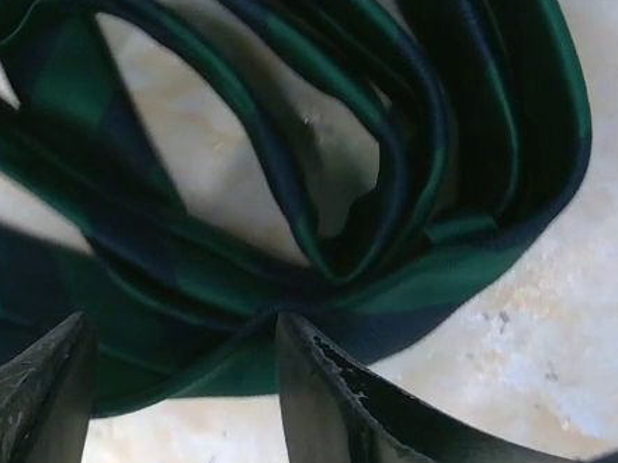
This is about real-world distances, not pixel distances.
[INFO] Euclidean the spot at pixel (499,243)–the spot at pixel (260,285): 2.4 inches
[INFO] the spot at pixel (507,306) depth estimate: 7.3 inches
[INFO] the spot at pixel (452,369) or the spot at pixel (405,240) farther away: the spot at pixel (452,369)
[INFO] viewer distance to the spot at pixel (499,243): 6.1 inches
[INFO] estimated depth of the spot at pixel (77,302): 7.1 inches
[INFO] depth reading for the spot at pixel (159,0): 6.9 inches
